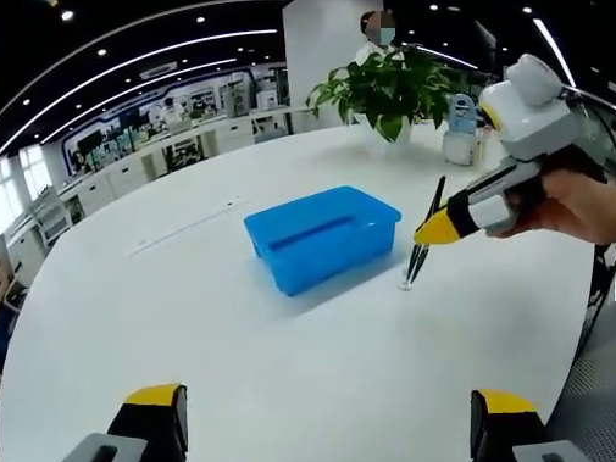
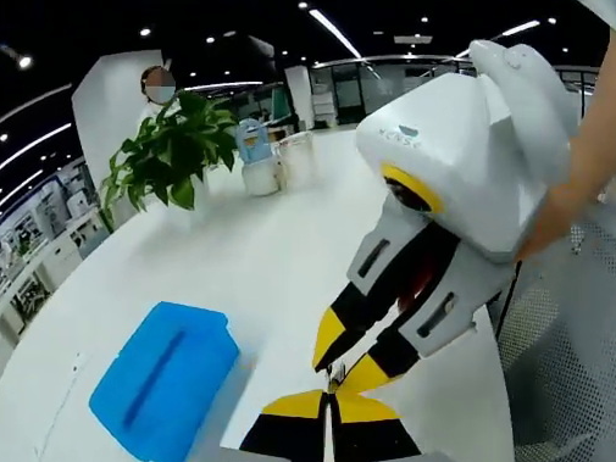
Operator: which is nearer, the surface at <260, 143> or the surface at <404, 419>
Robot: the surface at <404, 419>
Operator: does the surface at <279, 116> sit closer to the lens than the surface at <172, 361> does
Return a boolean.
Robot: false
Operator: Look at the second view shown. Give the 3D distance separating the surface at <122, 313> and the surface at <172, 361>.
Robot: 20.5 centimetres
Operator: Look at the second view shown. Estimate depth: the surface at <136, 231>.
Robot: 74.6 centimetres
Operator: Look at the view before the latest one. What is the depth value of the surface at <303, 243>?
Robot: 35.5 centimetres
